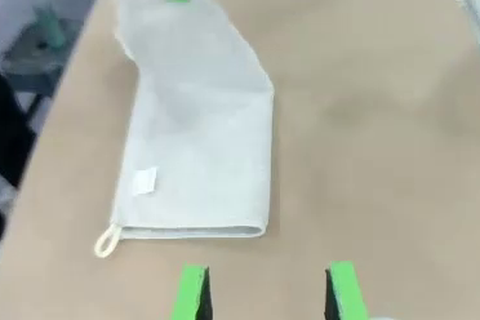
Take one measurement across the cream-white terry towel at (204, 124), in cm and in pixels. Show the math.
Physical size ~ 17.5 cm
Opposite edges: (130, 119), (271, 130)
Apparent size = sqrt((271 - 130)**2 + (130 - 119)**2) = 141 px
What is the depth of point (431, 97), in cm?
57.3
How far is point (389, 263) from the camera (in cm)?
44.8
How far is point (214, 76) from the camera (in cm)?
54.0
